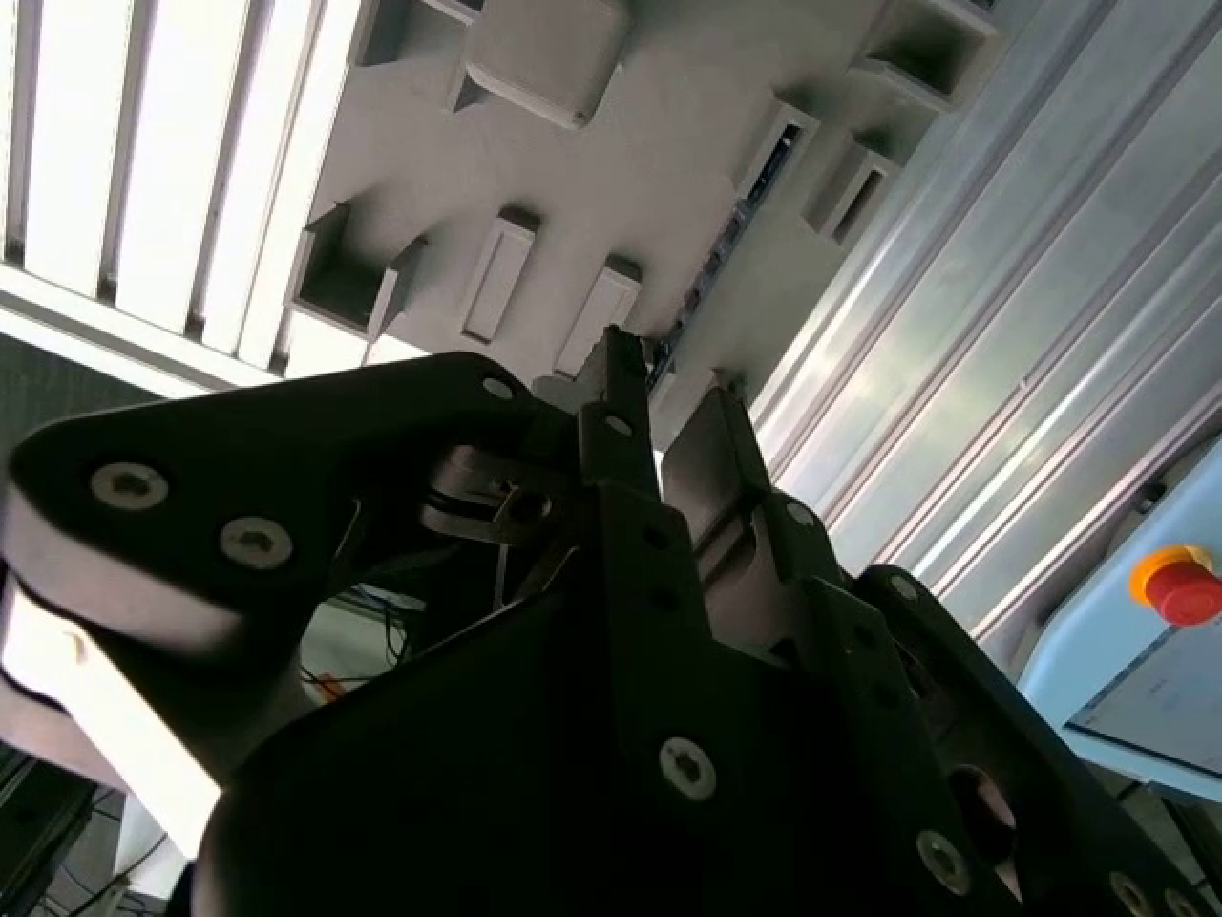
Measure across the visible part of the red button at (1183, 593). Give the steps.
Real span ≈ 2.9 cm
Edge pixels: (1183, 562), (1183, 625)
Span in pixels = 625 − 562 = 63 px
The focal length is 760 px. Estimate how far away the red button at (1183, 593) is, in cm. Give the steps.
Distance = focal length × real span ÷ span in pixels = 760 × 2.9 ÷ 63 = 35.0 cm
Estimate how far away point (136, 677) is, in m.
0.068
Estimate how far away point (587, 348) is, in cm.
32.9
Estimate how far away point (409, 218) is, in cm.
31.1
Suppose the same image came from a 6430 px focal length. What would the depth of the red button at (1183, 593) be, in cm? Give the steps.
Distance = focal length × real span ÷ span in pixels = 6430 × 2.9 ÷ 63 = 296.0 cm
